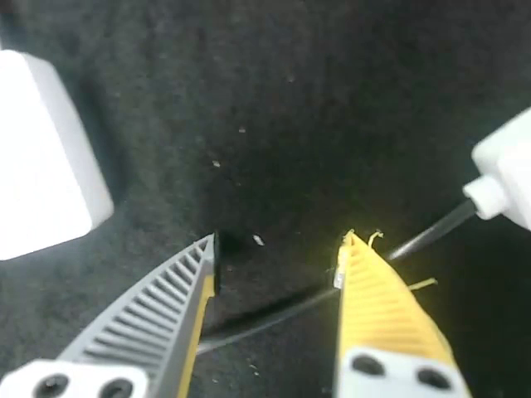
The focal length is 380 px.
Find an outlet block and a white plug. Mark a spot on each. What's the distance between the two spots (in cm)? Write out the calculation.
Outlet block: at (41, 166), depth ~ 10.5 cm
White plug: at (507, 175), depth ~ 10.3 cm
Offset across the image ~ 12.8 cm
Depth offset = 10.5 - 10.3 = 0.2 cm
Straight-line distance = sqrt(offset across the image**2 + depth offset**2) = sqrt(12.8**2 + 0.2**2) = 12.8 cm
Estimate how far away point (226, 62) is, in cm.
11.6
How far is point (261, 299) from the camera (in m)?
0.133
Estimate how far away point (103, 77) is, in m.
0.117
